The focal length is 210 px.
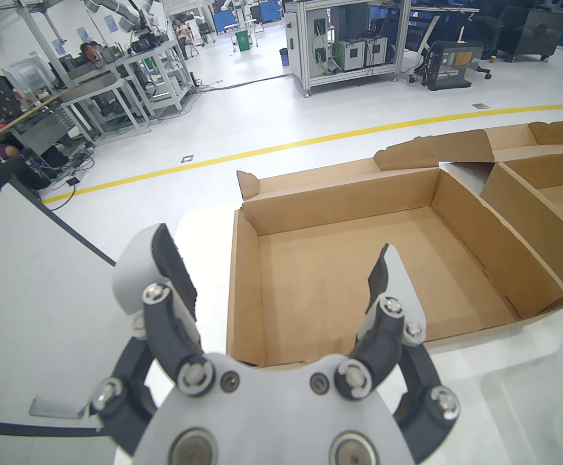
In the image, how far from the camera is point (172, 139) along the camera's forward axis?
2.623m

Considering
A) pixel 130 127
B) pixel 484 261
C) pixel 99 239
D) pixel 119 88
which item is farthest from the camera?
pixel 130 127

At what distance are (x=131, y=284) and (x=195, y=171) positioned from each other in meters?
2.129

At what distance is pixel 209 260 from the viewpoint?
14.11 inches

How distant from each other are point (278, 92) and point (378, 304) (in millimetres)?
3564

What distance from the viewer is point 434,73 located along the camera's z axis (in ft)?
7.123

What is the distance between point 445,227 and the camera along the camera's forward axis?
1.002 ft

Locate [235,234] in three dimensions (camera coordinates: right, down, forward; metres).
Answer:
(-0.053, -0.001, 0.287)

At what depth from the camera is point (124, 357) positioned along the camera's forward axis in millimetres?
71

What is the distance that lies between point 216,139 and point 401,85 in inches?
93.01

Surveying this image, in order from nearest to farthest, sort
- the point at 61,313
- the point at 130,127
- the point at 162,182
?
the point at 61,313
the point at 162,182
the point at 130,127

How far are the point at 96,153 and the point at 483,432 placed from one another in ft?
13.481

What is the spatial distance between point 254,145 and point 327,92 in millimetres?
1417

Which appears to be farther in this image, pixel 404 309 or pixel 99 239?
pixel 99 239

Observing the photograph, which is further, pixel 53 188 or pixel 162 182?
pixel 53 188

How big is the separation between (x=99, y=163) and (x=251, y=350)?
3469mm

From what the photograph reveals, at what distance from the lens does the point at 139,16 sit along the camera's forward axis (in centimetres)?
243.6

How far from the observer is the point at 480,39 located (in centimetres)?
200.2

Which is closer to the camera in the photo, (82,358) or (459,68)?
(82,358)

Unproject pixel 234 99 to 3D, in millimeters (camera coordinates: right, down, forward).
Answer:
(-611, -2054, 3123)

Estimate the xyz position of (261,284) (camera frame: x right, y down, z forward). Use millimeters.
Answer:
(-19, 70, 304)

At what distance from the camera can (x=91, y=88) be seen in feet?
8.622

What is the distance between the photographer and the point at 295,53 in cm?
253.6
